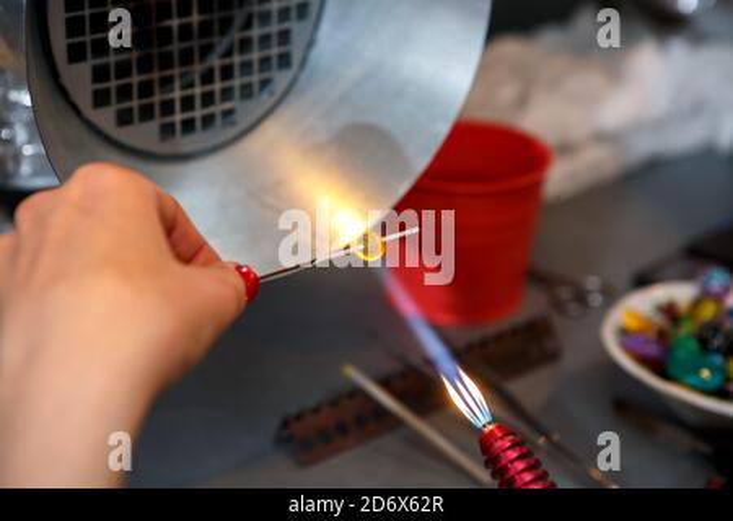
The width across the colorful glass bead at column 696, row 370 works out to twenty-one millimetres.
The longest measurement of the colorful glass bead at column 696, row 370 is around thirty-eight millimetres.
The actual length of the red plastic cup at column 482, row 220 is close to one hundred forty-six millimetres.
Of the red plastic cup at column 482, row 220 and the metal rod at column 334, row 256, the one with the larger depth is the red plastic cup.
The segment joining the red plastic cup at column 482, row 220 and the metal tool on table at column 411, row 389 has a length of one hundred thirty-one millimetres.
